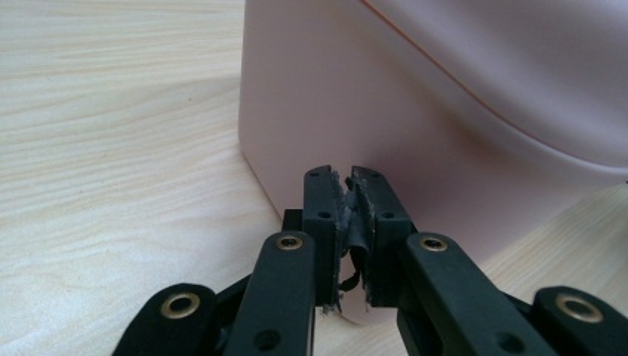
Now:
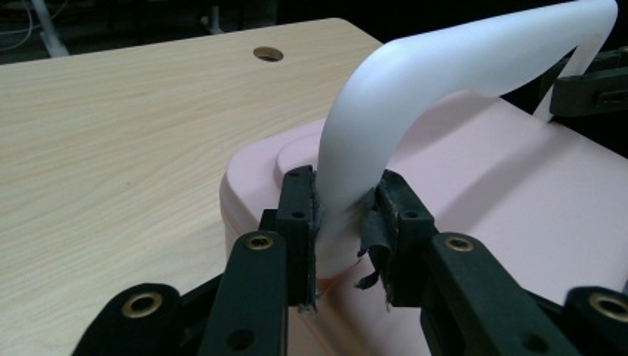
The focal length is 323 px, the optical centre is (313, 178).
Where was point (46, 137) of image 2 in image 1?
[97, 35]
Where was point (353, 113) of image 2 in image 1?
moved
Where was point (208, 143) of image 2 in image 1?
hidden
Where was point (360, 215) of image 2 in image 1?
moved
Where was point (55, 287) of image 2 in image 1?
[85, 207]
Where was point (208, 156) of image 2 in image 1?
hidden
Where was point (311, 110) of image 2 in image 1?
hidden
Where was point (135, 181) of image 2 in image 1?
[199, 99]
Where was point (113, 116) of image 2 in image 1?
[177, 27]
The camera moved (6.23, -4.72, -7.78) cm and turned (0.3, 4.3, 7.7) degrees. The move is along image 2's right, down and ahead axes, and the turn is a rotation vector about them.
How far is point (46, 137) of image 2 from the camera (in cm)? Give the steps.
Same point in image 1: (97, 35)
Lens distortion: small
Corrected for the turn = (97, 35) rotated by (-0.3, -4.3, -7.7) degrees = (42, 62)
Shift in y = 62 - 137 = -75 px
Pixels from centre = 62 - 178 = -116 px
Depth = (focal length * move down - pixels from centre * move ahead) / shift = (323 * (-4.72) - (-116) * (-7.78)) / (-75) = (-1524.56 - 902.48) / (-75) = -2427.04 / (-75) = 32.4 cm
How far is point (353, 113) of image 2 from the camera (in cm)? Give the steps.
Same point in image 1: it moved, so can't triangulate
Estimated depth ≈ 7.7 cm
